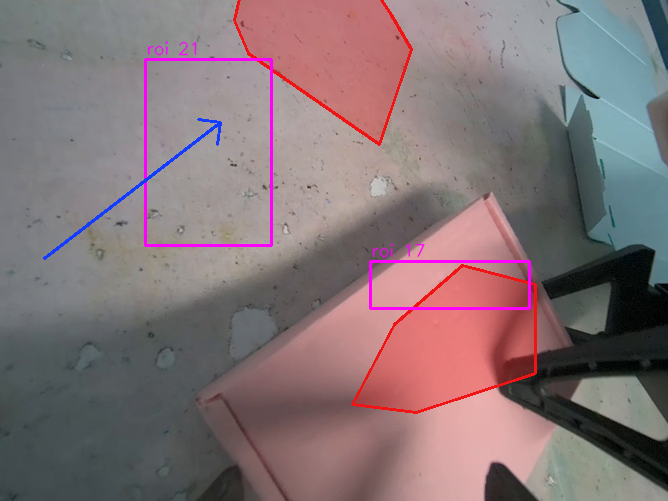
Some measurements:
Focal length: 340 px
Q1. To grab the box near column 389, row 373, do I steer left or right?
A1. right

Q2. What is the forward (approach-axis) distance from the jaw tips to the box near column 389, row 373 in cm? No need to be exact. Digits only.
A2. 3

